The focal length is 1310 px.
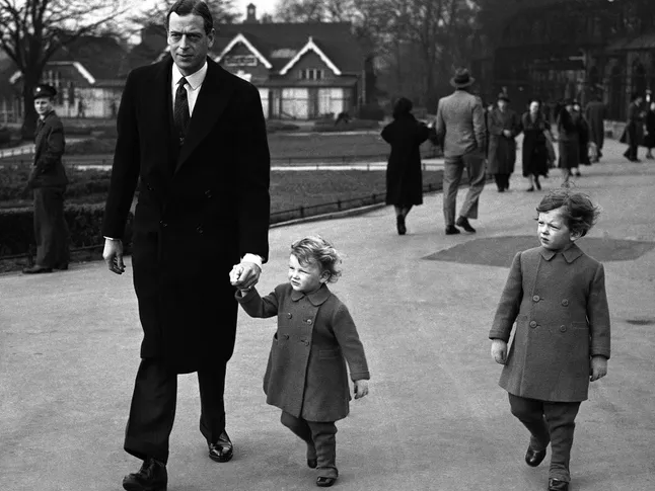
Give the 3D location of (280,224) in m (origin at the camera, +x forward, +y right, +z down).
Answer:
(17.02, -0.61, -0.28)

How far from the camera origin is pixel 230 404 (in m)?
6.95

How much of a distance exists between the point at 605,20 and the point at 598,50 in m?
2.15

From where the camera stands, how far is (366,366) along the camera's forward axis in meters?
5.42

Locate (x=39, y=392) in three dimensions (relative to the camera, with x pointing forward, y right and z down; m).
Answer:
(7.21, -1.60, 0.81)

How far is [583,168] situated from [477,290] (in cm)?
1671

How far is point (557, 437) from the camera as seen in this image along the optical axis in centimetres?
555

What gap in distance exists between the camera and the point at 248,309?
544 centimetres

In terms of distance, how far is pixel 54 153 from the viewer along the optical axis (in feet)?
40.4

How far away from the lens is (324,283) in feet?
18.7

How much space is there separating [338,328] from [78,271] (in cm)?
753

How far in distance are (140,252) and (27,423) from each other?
1.50 m

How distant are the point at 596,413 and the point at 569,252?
1431 mm

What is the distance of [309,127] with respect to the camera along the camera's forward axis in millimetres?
77155

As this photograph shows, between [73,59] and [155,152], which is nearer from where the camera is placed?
[155,152]

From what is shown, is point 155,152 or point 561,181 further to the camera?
point 561,181

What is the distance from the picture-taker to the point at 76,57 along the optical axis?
6316cm

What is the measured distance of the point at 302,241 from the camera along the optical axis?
5.50 metres

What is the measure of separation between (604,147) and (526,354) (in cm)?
3274

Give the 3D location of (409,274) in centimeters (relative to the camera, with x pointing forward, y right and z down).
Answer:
(1183, 74, 27)

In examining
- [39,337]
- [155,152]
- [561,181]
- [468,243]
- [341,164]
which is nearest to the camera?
[155,152]

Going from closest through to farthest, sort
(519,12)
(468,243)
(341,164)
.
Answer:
(468,243) → (341,164) → (519,12)

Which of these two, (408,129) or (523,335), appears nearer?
(523,335)
